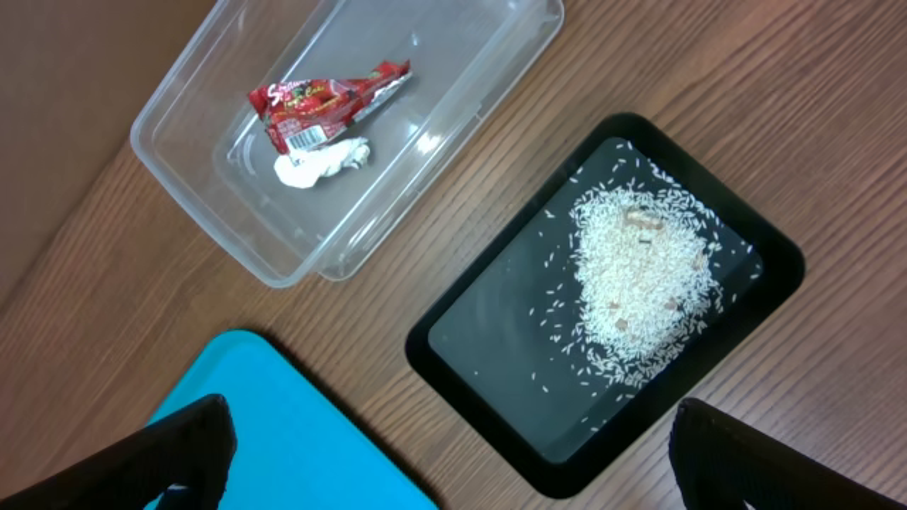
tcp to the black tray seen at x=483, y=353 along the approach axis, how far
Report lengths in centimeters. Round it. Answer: 27
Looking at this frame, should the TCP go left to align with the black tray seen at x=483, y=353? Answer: No
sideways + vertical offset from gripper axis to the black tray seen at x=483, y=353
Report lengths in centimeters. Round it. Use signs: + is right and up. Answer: (3, -18)
